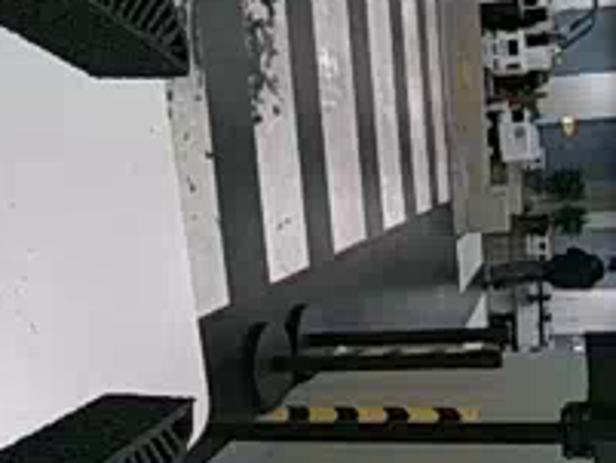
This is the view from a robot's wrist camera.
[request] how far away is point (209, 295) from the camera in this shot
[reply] Depth: 2.248 m.
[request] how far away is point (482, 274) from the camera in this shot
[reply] Depth: 8.437 m.
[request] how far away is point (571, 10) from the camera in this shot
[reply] Depth: 13.107 m.
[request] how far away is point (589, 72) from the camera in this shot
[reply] Depth: 14.092 m.
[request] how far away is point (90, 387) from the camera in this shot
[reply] Depth: 0.584 m.
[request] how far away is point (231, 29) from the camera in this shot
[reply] Depth: 2.467 m.
